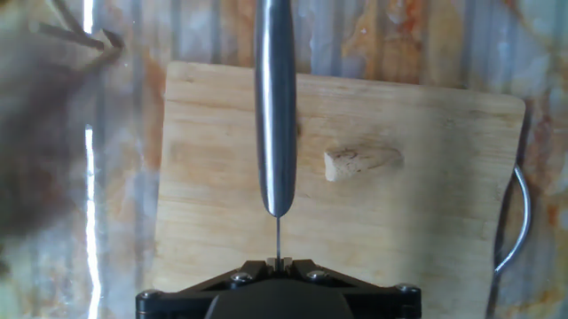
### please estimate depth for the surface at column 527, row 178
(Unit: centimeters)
39.0 cm from the camera.

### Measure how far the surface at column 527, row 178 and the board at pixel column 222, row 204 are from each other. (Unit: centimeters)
I get 29.9 cm.

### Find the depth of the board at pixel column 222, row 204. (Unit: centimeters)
That's 40.1 cm.

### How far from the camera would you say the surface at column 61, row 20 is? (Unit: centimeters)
Around 40.5 cm.

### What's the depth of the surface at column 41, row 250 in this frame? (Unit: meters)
Estimated at 0.440 m.

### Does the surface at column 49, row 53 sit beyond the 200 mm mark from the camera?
Yes.

